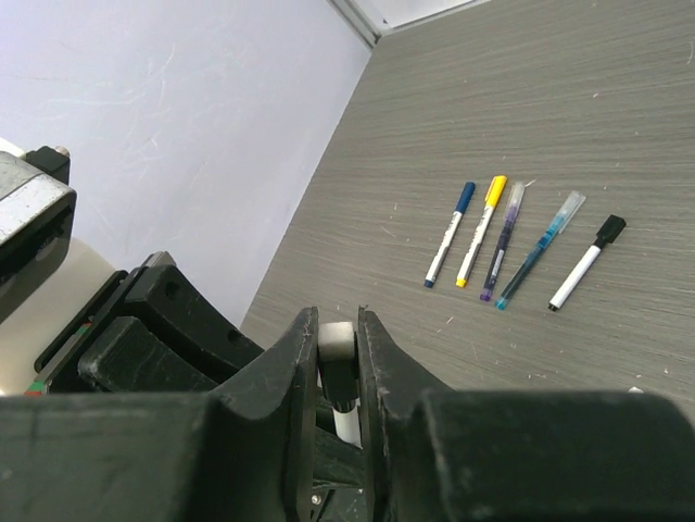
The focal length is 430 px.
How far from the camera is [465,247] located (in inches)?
19.53

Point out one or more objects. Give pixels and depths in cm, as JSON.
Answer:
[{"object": "pale cap", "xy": [335, 348], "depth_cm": 12.6}]

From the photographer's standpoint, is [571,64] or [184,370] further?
[571,64]

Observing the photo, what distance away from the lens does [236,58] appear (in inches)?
29.00

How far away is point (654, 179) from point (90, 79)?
71.2 centimetres

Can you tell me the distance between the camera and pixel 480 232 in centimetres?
48.2

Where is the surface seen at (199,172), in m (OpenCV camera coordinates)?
(-0.243, -0.160, 0.726)

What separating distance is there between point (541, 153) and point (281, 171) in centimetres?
48.8

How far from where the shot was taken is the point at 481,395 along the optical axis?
1.34 inches

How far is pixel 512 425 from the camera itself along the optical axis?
3.2cm

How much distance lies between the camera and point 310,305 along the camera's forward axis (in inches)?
25.39

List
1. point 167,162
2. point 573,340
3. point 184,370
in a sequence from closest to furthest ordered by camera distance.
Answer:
point 184,370 < point 573,340 < point 167,162

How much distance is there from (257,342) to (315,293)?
0.450 feet

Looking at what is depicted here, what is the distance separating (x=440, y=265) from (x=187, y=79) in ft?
1.681

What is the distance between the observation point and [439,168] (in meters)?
0.578

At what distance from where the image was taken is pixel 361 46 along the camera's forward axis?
897mm

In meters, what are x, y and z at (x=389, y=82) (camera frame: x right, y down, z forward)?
(0.084, -0.323, 0.747)

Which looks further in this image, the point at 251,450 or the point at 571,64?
the point at 571,64
